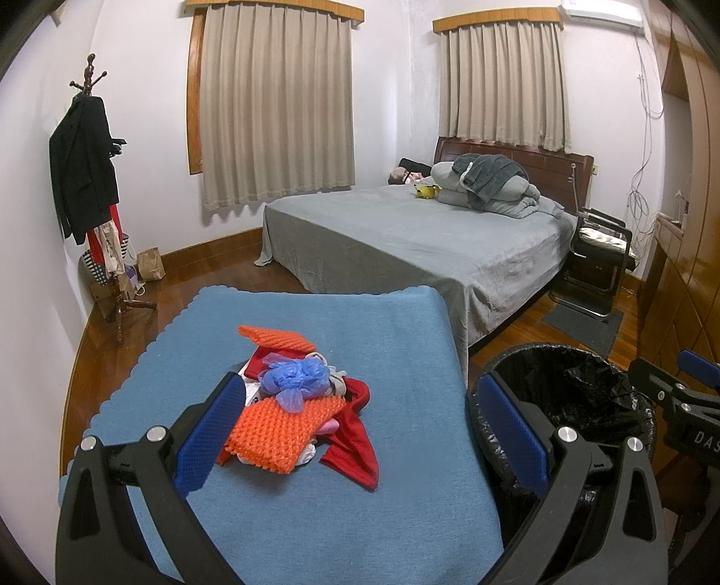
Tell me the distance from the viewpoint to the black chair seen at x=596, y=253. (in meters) I'd estimate 1.28 meters.
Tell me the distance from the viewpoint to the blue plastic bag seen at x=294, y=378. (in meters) I'd estimate 0.32 meters.
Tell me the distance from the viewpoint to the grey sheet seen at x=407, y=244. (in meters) I'd estimate 1.11 meters.
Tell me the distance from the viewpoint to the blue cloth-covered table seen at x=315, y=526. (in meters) I'd estimate 0.22 meters.
